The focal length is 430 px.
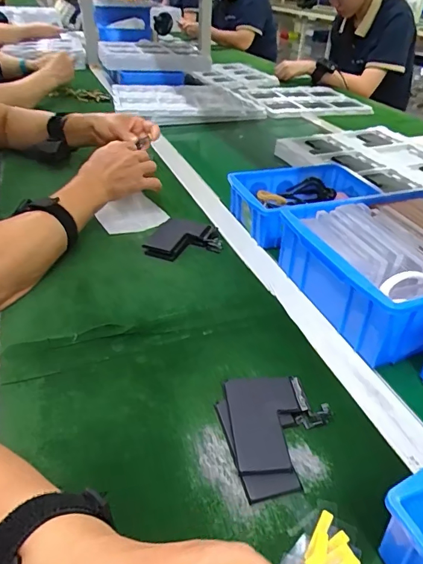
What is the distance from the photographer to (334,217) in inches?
20.37

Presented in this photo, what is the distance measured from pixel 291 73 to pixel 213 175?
50.8 cm

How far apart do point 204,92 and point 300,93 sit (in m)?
0.34

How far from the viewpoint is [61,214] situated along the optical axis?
1.721 feet

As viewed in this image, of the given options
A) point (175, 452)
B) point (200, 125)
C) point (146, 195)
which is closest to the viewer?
point (175, 452)

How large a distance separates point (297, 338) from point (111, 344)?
193mm

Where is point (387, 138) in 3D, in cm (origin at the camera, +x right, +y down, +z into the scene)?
(40.4, -32.8, 97.8)

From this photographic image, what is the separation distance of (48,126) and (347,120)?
87.2 cm

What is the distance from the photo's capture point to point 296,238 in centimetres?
49.2

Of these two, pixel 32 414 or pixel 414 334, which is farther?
pixel 414 334

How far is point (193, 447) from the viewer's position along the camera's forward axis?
33.7 cm

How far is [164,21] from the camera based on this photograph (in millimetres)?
2339

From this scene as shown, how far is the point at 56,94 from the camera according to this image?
1.34 meters

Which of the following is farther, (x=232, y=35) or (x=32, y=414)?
(x=232, y=35)

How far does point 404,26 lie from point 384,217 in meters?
1.32

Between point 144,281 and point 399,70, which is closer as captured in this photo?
point 144,281

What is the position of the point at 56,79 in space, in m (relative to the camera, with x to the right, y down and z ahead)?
(-0.430, -0.560, 1.181)

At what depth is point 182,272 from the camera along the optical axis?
54.2 centimetres

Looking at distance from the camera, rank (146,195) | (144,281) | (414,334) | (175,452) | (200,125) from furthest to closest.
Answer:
(200,125) → (146,195) → (144,281) → (414,334) → (175,452)

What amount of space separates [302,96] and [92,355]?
1256mm

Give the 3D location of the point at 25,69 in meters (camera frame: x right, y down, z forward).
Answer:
(-0.577, -0.659, 1.324)

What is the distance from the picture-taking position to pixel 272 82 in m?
1.53

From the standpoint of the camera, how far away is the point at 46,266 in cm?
50.6
